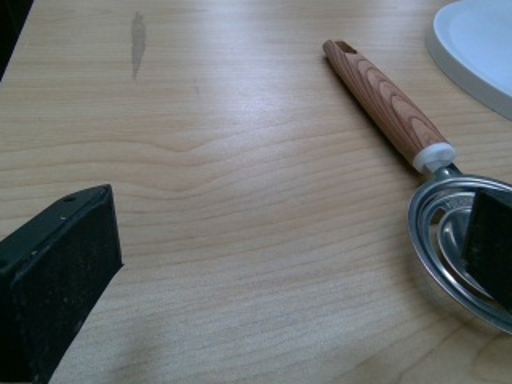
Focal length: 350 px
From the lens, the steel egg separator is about 5.7 inches away.
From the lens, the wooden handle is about 6.4 inches away.
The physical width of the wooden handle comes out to 0.7 inches.
